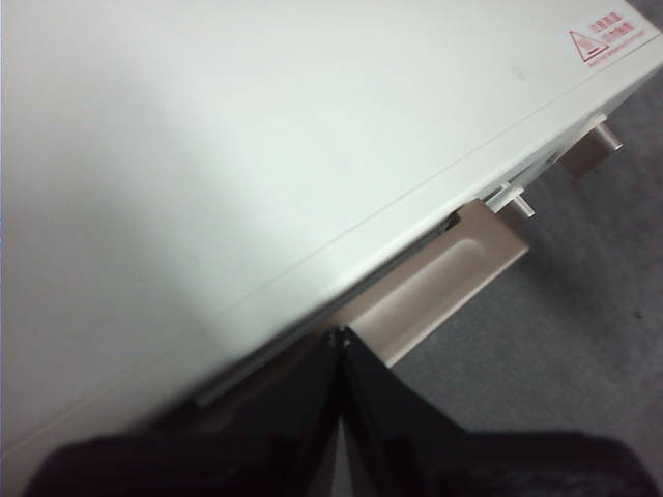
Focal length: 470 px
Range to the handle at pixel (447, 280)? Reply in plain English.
The handle at pixel (447, 280) lies at roughly 15.5 cm from the camera.

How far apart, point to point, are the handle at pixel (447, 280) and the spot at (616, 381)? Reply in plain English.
The distance separating the handle at pixel (447, 280) and the spot at (616, 381) is roughly 30.2 cm.

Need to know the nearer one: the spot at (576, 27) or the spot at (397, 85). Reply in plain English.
Looking at the spot at (576, 27) and the spot at (397, 85), the camera sits closer to the spot at (397, 85).

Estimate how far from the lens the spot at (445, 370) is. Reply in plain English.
From the viewpoint of this photo, the spot at (445, 370) is 34.7 cm away.

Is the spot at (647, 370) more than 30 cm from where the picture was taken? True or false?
True

